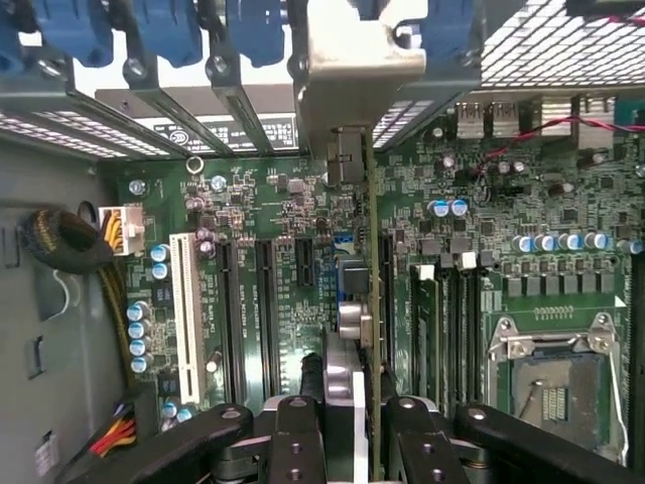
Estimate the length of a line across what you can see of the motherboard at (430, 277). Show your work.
Real size ≈ 27.2 cm
Edges: (131, 255), (630, 292)
Apparent size = √((630 - 131)² + (292 - 255)²) = 500 px
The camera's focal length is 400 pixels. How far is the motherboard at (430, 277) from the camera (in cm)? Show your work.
Depth = focal length · real size / apparent size = 400 · 27.2 / 500 = 21.8 cm
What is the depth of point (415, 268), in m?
0.210
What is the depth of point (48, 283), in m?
0.159
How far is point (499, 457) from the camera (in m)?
0.091
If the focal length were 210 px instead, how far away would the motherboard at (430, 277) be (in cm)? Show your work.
Depth = focal length · real size / apparent size = 210 · 27.2 / 500 = 11.4 cm
